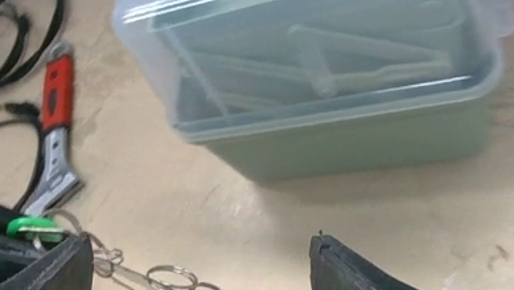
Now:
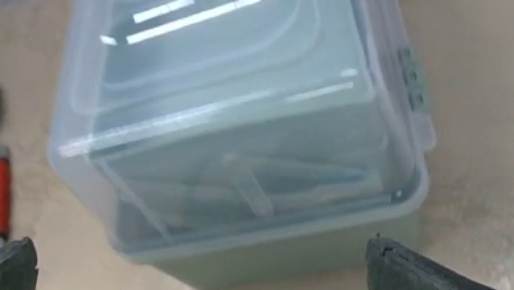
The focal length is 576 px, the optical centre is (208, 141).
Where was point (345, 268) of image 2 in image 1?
[403, 165]
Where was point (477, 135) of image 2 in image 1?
out of view
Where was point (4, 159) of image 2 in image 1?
[68, 56]
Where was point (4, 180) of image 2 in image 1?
[68, 76]
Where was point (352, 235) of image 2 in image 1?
[415, 125]
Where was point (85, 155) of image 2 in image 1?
[149, 22]
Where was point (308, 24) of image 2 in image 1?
out of view
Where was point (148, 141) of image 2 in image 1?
[213, 6]
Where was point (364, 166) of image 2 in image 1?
[435, 45]
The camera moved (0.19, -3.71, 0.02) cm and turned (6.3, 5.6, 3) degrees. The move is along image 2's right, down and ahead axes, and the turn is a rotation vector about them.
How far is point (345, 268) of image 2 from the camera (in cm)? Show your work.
Same point in image 1: (403, 165)
Lens distortion: small
Without the rotation = (403, 165) rotated by (-6.3, -5.6, -3) degrees = (346, 219)
Shift in y = 219 - 268 = -49 px
Pixels from centre = 219 - 141 = 78 px
Depth = (focal length × move down - pixels from centre × move ahead) / shift = (576 × (-3.71) - 78 × 0.02) / (-49) = (-2136.96 - 1.56) / (-49) = -2138.52 / (-49) = 43.6 cm
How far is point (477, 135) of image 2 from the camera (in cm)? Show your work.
Same point in image 1: out of view, so can't triangulate
Estimated depth ≈ 46.0 cm
